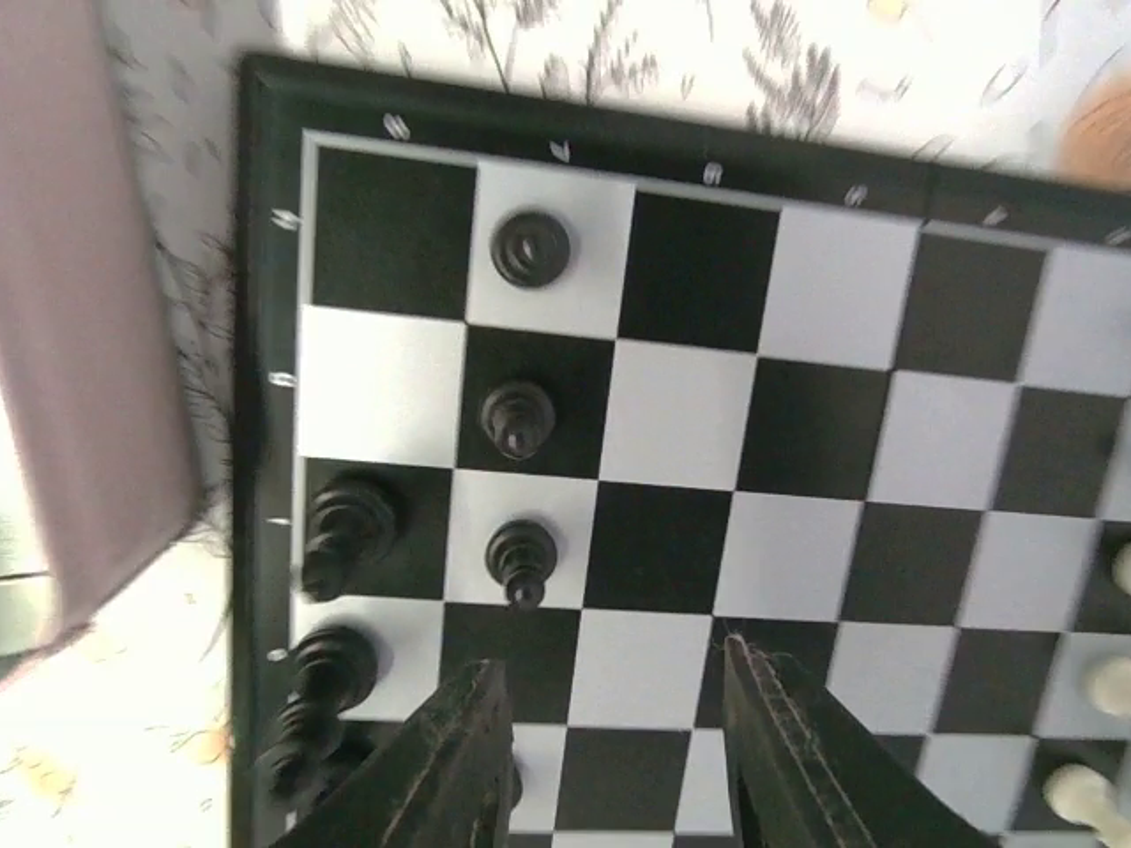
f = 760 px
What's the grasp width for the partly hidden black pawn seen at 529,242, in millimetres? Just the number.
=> 16
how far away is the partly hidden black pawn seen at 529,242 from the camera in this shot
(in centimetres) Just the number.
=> 14.8
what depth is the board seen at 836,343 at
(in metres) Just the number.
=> 0.169
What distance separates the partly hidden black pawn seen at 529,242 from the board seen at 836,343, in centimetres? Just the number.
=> 7.2
